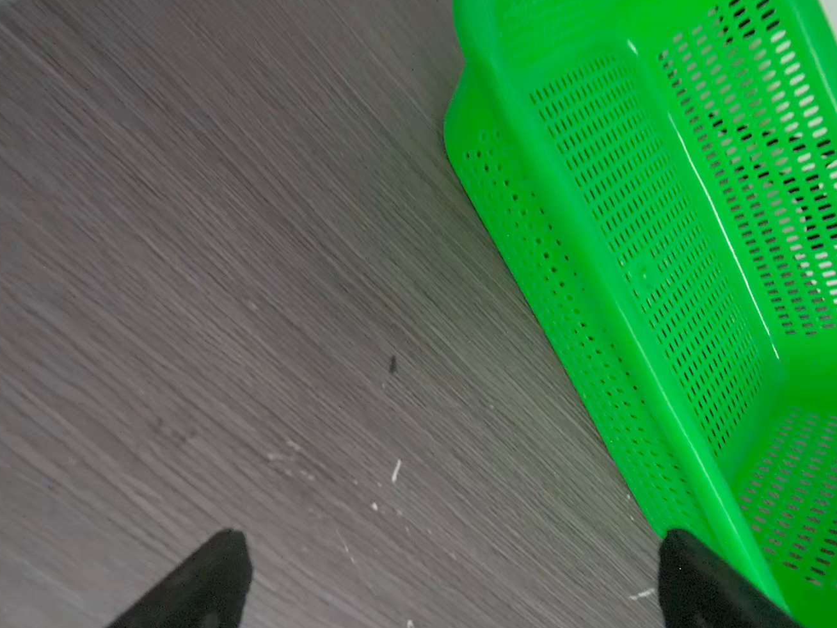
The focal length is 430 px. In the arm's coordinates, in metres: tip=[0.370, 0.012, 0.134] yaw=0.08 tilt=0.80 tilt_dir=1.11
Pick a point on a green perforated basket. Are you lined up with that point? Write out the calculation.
Green perforated basket: at (681, 244)
Spot straight below the gripper: (321, 479)
Error right in the picture ≈ 0.265 m
Error up in the picture ≈ 0.144 m
Picture right, in the arm's axes = (cos(yaw), sin(yaw)) = (cos(0.08), sin(0.08)) = (0.997, 0.080)
Picture up, in the arm's axes = (-sin(yaw), cos(yaw)) = (-0.080, 0.997)
Move = error right * picture right + error up * picture up = 0.265 * (0.997, 0.080) + 0.144 * (-0.080, 0.997) = (0.253, 0.165) m
Goal = tip + move = (0.370, 0.012) + (0.253, 0.165) = (0.623, 0.177) m
Length of the move = sqrt(0.253^2 + 0.165^2) = 0.302 m
Lined up (within 0.02 m)? 0.302 >= 0.02, so no
